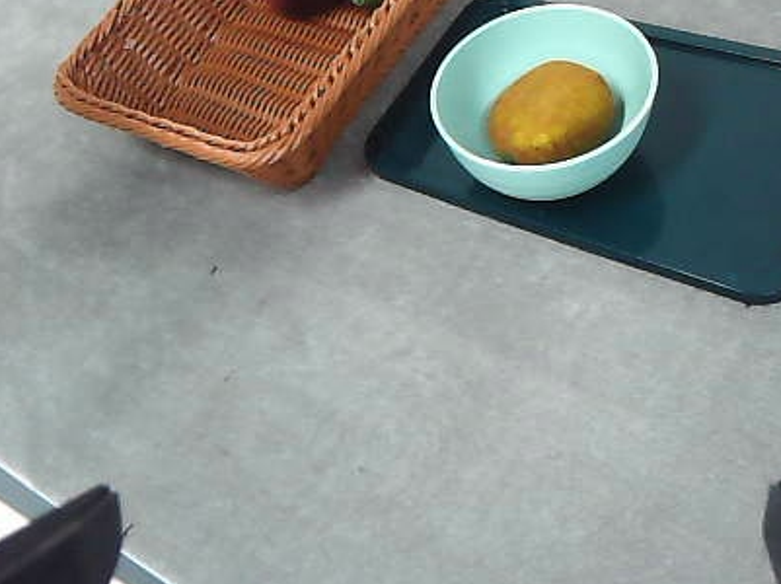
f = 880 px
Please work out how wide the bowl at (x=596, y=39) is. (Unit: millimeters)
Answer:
115 millimeters.
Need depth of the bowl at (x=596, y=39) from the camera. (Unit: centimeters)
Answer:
48.6 centimeters.
